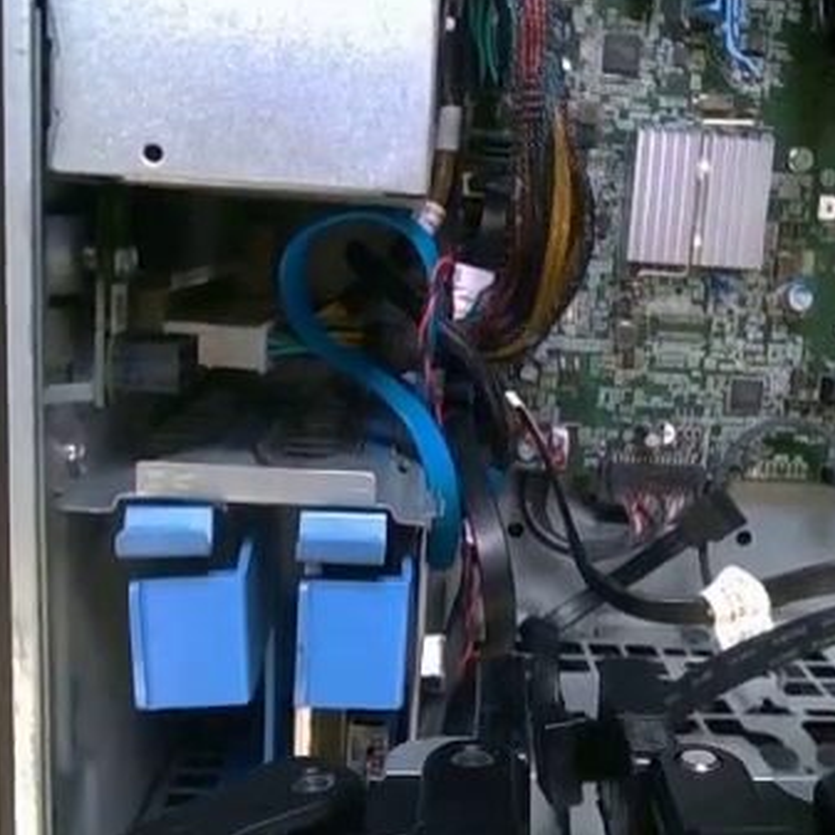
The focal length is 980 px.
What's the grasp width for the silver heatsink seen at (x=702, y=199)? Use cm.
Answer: Approx. 4.3 cm
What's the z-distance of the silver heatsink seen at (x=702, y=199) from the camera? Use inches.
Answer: Approx. 12.1 in
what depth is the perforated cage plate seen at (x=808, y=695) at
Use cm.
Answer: Approx. 31.1 cm
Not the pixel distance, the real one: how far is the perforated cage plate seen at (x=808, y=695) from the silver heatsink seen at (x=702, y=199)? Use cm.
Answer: Approx. 16.1 cm
